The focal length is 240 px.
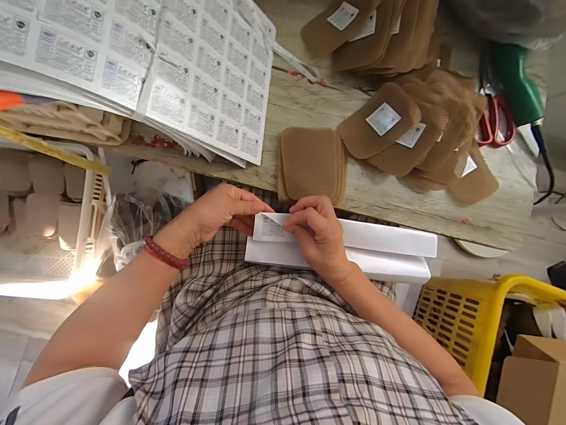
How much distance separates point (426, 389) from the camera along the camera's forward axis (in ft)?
0.709

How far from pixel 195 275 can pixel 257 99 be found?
1.066ft

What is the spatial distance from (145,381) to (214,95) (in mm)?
333

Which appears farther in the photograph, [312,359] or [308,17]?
[308,17]

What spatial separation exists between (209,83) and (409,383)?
40.7cm

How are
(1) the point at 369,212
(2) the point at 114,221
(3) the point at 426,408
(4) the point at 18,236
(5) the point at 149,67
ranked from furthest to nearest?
(4) the point at 18,236, (2) the point at 114,221, (1) the point at 369,212, (5) the point at 149,67, (3) the point at 426,408

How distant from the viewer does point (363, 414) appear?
172mm

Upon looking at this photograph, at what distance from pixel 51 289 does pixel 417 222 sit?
3.096 feet

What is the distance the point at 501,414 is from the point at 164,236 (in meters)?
0.413

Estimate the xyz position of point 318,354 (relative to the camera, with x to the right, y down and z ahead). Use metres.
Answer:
(0.032, 0.124, 0.213)

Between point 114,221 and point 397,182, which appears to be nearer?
point 397,182

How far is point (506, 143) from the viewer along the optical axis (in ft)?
1.556

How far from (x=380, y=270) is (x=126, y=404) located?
376 millimetres

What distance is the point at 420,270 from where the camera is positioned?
441 mm

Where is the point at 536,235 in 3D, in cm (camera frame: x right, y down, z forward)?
(118.8, 10.9, 113.5)

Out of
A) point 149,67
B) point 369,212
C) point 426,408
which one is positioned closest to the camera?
point 426,408

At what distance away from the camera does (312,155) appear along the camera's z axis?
0.413m

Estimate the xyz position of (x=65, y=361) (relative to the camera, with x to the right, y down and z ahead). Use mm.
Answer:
(-222, 152, 248)

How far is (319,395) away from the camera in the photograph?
17.8 centimetres

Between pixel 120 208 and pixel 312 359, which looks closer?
pixel 312 359

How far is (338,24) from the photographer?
432 mm

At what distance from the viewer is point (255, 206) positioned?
355mm

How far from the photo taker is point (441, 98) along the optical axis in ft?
1.281
